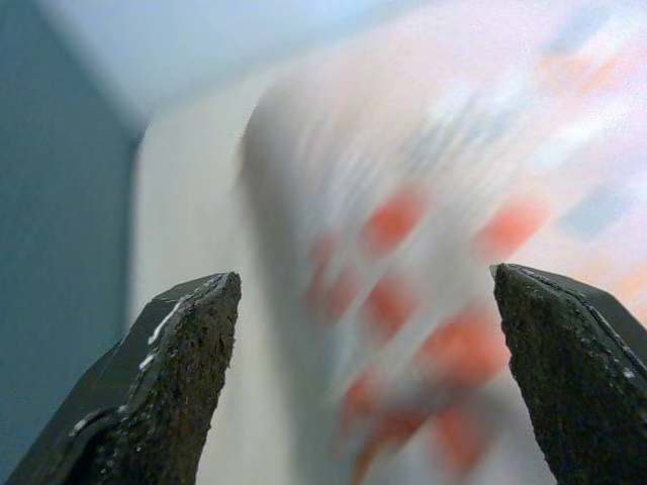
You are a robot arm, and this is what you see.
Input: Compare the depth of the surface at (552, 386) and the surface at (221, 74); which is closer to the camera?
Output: the surface at (552, 386)
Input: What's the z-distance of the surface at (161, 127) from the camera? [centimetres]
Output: 86.8 cm
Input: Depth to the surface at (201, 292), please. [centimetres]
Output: 8.6 cm
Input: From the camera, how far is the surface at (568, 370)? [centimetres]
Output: 7.4 cm
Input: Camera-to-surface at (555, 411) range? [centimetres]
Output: 7.8 cm
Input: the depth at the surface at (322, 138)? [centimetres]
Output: 29.7 cm
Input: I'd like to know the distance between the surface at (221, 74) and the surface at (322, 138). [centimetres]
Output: 71.2 cm
